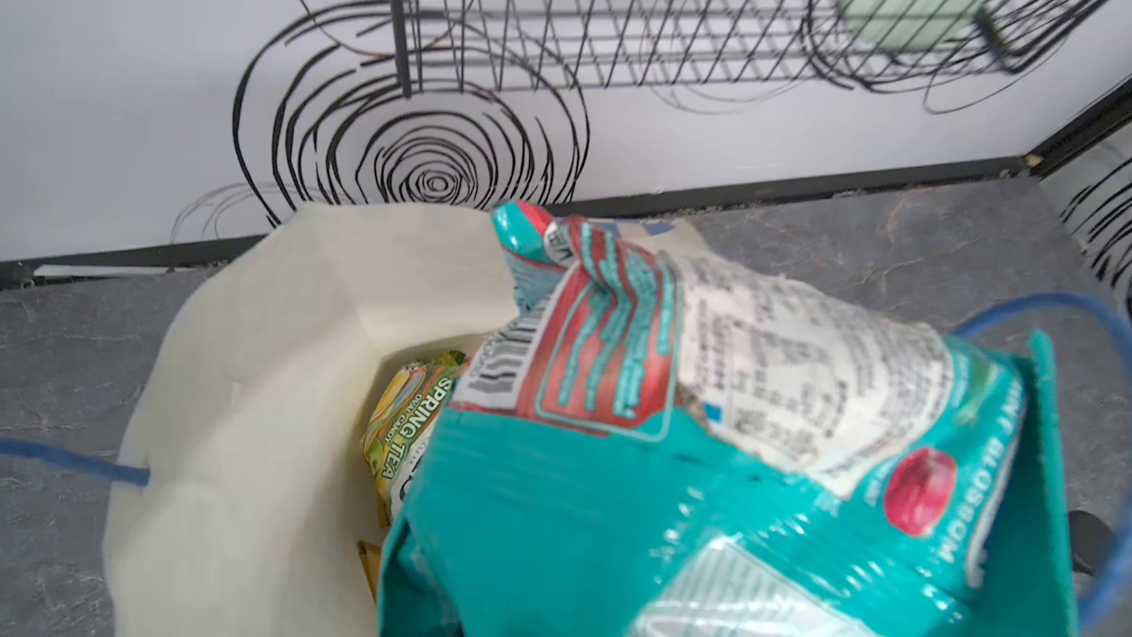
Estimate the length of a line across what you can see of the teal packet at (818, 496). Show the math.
Physical span ≈ 12.5 cm
Endpoints: (409, 494), (1060, 498)
Apparent span = sqrt((1060 - 409)^2 + (498 - 494)^2) = 651 px
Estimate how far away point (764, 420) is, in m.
0.083
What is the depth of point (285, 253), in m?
0.198
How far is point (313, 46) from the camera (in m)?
0.365
